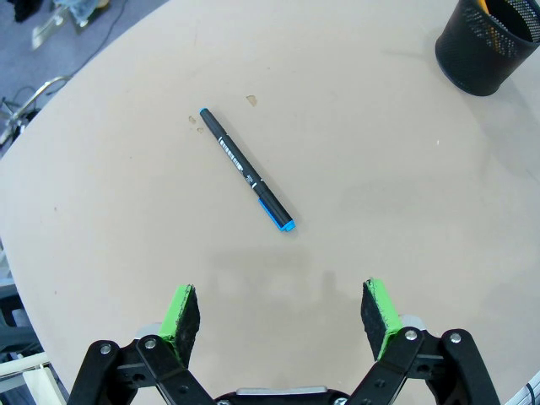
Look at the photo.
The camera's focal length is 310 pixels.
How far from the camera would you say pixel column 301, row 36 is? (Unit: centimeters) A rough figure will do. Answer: Roughly 26 centimeters from the viewpoint.
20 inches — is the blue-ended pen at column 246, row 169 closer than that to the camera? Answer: yep
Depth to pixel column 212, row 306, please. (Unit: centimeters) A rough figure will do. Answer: 24 centimeters from the camera.
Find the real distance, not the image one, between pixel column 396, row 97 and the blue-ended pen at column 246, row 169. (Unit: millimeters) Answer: Close to 147 millimeters.
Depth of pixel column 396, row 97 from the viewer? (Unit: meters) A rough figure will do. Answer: 0.24 meters.
